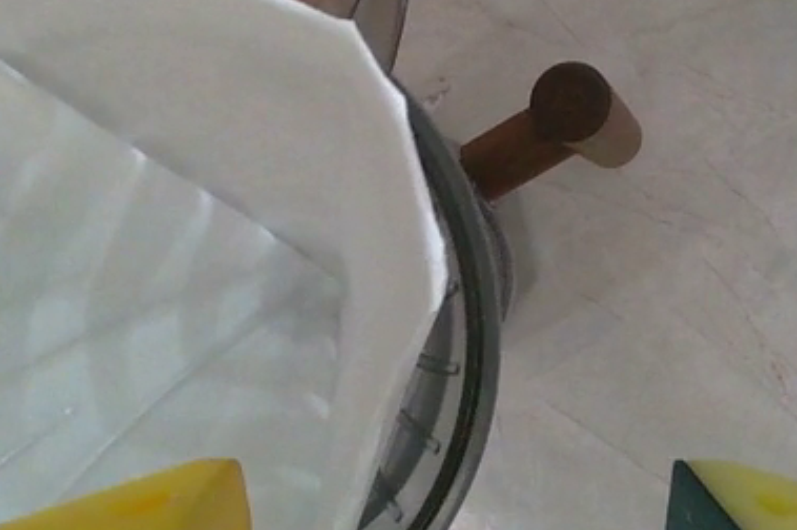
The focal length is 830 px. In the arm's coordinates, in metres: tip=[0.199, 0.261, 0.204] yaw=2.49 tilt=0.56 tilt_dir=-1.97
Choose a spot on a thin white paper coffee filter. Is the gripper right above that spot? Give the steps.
Thin white paper coffee filter: at (127, 238)
Where the gripper would land: (492, 441)
Offset right in the picture ≈ -0.060 m
Offset up in the picture ≈ 0.031 m
Picture right, in the arm's axes = (cos(yaw), sin(yaw)) = (cos(2.49), sin(2.49)) = (-0.795, 0.606)
Picture up, in the arm's axes = (-sin(yaw), cos(yaw)) = (-0.606, -0.795)
Move = offset right × picture right + offset up × picture up = -0.060 × (-0.795, 0.606) + 0.031 × (-0.606, -0.795) = (0.029, -0.061) m
New position = tip + move = (0.199, 0.261) + (0.029, -0.061) = (0.228, 0.200) m
Distance to move = √(0.029² + (-0.061)²) = 0.068 m
Lined up (within 0.02 m)? 0.068 ≥ 0.02, so no
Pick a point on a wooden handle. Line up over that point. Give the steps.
Wooden handle: at (575, 114)
Where the gripper would land: (492, 441)
Offset right in the picture ≈ 0.012 m
Offset up in the picture ≈ 0.060 m
Picture right, in the arm's axes = (cos(yaw), sin(yaw)) = (cos(2.49), sin(2.49)) = (-0.795, 0.606)
Picture up, in the arm's axes = (-sin(yaw), cos(yaw)) = (-0.606, -0.795)
Move = offset right × picture right + offset up × picture up = 0.012 × (-0.795, 0.606) + 0.060 × (-0.606, -0.795) = (-0.046, -0.040) m
New position = tip + move = (0.199, 0.261) + (-0.046, -0.040) = (0.153, 0.221) m
Distance to move = √((-0.046)² + (-0.040)²) = 0.061 m
Lined up before the move (within 0.02 m)? 0.061 ≥ 0.02, so no
